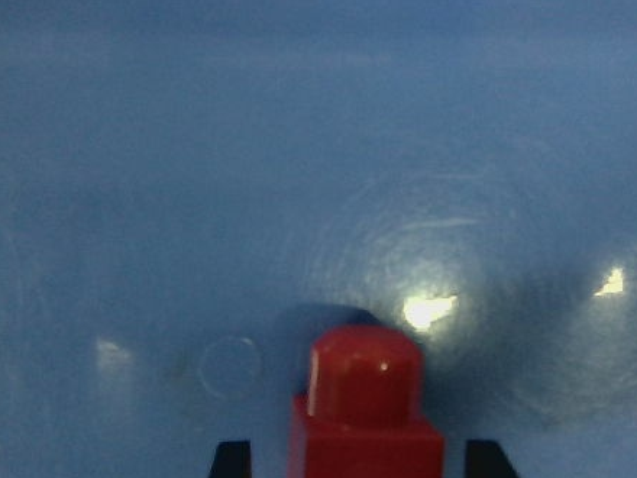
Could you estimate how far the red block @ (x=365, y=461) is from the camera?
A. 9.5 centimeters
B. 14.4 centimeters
B
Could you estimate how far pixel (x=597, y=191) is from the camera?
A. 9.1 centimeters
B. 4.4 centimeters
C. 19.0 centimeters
C
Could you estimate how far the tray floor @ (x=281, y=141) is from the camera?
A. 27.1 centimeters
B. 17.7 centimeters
B
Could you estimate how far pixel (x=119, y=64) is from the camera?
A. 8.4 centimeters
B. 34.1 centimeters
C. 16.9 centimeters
C
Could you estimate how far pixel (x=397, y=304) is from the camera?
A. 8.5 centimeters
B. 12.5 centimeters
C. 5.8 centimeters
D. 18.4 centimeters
D
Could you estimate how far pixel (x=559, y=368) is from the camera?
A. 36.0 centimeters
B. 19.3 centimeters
B
